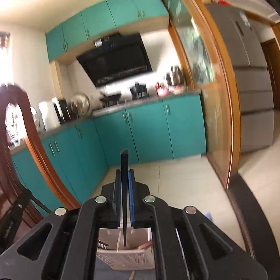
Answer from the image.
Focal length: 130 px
The dark chopstick near column 124, row 164 is how far from the camera? Use feet.
0.4
What depth does the camera see the spot at pixel column 91, row 165 at? Use feet.
4.4
please estimate depth for the spot at pixel column 111, row 33
Use feet.
4.2
How far does the spot at pixel column 74, row 34 lie from the point of view of this shot? Use feet.
3.9
Give the depth of the spot at pixel column 49, row 104 relative to the camera. Use feet.
3.0
I want to know how far the spot at pixel column 168, row 50 is from the camera. Use feet.
5.0
Estimate how far the spot at pixel column 74, row 34 lies from the spot at pixel column 49, row 104 in the physical scene. Use feet.
3.8
Can you tell how far the spot at pixel column 159, row 127 is from the camera? Use feet.
4.7
